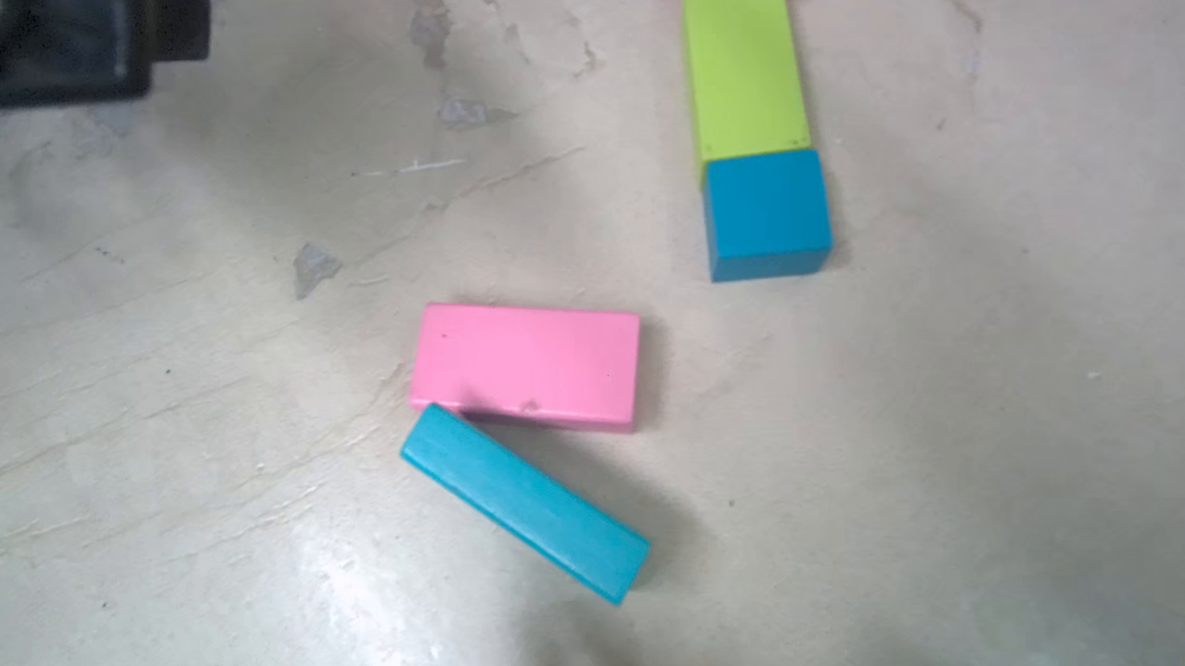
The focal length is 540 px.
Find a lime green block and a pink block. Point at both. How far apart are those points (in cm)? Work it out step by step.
Lime green block: at (745, 80), depth ≈ 15.8 cm
Pink block: at (503, 361), depth ≈ 14.5 cm
Difference across the image ≈ 10.3 cm
Depth difference = 15.8 − 14.5 = 1.3 cm
Distance = √(difference across the image² + depth difference²) = √(10.3² + 1.3²) = 10.4 cm
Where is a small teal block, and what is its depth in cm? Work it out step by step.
Location: (450, 448)
Opposite edges: (412, 429), (635, 575)
Span in the image = √((635 − 412)² + (575 − 429)²) = 267 px
Real span ≈ 6.3 cm
Depth = focal length × real span ÷ span in the image = 540 × 6.3 ÷ 267 = 12.7 cm
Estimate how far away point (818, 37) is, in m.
0.18
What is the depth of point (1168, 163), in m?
0.15
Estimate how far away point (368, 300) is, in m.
0.17
